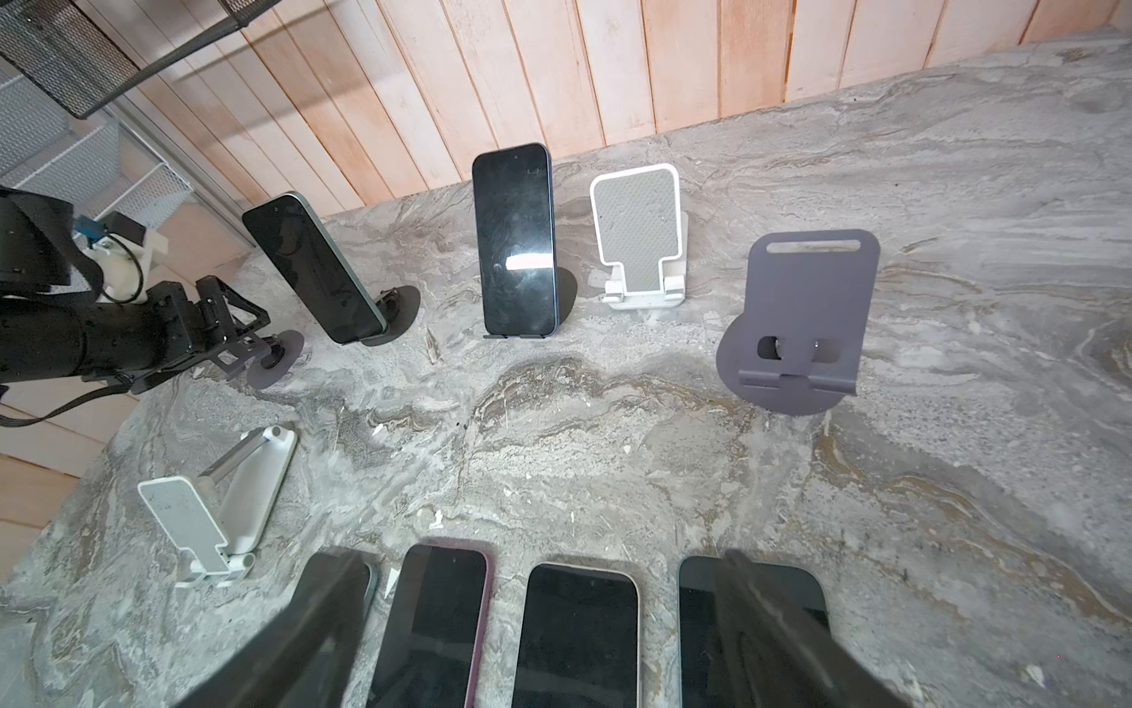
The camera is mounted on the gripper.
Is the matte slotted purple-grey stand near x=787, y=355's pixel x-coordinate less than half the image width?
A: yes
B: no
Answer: B
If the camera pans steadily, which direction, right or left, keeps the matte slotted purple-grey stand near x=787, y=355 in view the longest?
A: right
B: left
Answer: A
